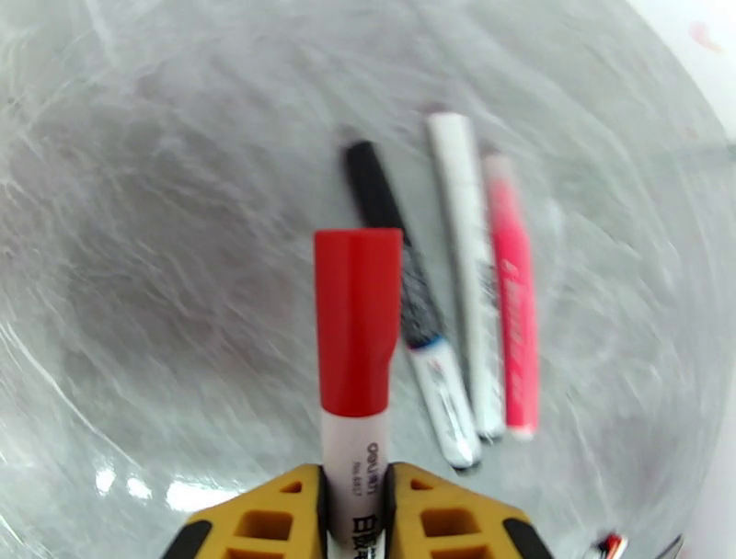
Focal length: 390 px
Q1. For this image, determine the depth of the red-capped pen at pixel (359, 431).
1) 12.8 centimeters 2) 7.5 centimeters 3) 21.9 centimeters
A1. 2)

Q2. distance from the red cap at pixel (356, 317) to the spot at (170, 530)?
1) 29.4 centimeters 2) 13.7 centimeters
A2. 2)

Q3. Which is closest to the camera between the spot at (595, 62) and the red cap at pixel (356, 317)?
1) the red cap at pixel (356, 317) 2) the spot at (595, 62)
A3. 1)

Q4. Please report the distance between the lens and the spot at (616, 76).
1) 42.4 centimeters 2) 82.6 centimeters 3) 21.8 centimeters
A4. 3)

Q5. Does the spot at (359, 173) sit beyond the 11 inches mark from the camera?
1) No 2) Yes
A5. 1)

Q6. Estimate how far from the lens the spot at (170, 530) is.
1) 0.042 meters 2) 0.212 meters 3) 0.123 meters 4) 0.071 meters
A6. 3)

